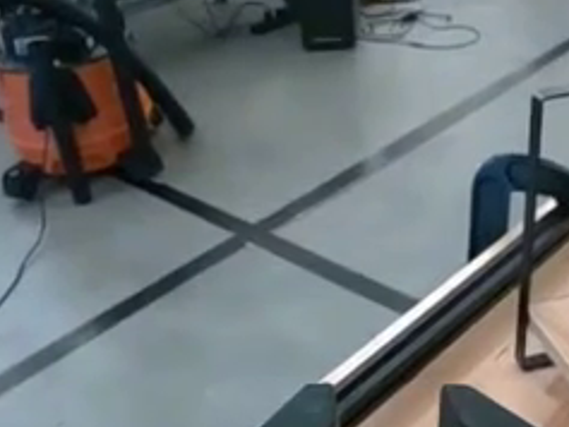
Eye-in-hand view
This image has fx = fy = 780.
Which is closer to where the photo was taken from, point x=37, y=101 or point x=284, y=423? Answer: Point x=284, y=423.
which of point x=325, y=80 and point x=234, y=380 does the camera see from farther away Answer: Point x=325, y=80.
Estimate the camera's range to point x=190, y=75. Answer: 3.50m.
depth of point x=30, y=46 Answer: 2.36m.
